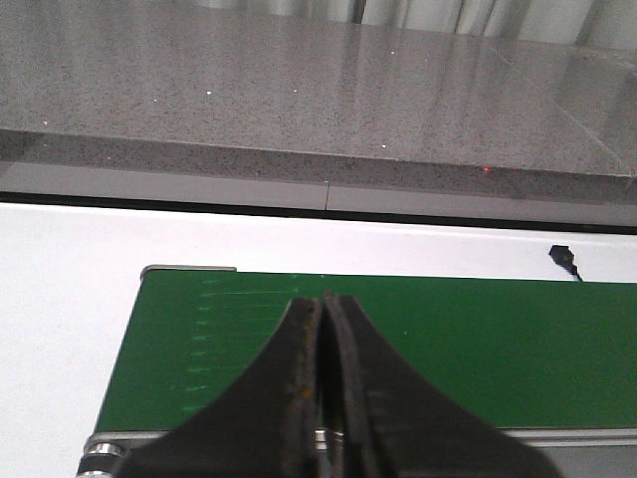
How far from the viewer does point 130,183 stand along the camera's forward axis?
0.592 meters

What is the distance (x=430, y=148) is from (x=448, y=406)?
56.3 centimetres

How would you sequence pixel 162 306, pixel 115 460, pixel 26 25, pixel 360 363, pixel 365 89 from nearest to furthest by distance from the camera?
pixel 360 363 < pixel 115 460 < pixel 162 306 < pixel 365 89 < pixel 26 25

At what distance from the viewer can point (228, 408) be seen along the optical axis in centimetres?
7.0

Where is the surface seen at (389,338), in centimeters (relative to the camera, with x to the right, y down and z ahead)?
(5.6, 9.6, 38.7)

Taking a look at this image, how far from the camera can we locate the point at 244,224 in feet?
1.975

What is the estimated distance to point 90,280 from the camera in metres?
0.498

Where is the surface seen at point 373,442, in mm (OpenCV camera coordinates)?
(7, 29, 64)

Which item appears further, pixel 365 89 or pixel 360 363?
pixel 365 89

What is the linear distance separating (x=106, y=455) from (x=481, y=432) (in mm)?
292

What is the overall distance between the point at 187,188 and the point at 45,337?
0.231 metres

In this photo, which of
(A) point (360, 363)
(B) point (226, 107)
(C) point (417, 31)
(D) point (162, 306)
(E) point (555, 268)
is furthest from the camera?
(C) point (417, 31)

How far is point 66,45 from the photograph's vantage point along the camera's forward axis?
77.8 cm

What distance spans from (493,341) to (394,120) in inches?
14.18

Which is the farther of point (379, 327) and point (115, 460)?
point (379, 327)

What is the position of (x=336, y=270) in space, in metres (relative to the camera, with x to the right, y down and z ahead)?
(0.020, 0.060, 0.551)

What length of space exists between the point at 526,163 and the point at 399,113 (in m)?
0.186

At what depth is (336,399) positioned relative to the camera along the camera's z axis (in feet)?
0.340

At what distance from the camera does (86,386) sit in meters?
0.400

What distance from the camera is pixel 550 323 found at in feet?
1.365

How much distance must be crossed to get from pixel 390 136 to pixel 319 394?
1.772 ft

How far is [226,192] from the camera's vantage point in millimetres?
606

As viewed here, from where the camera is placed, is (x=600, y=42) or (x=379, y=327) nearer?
(x=379, y=327)
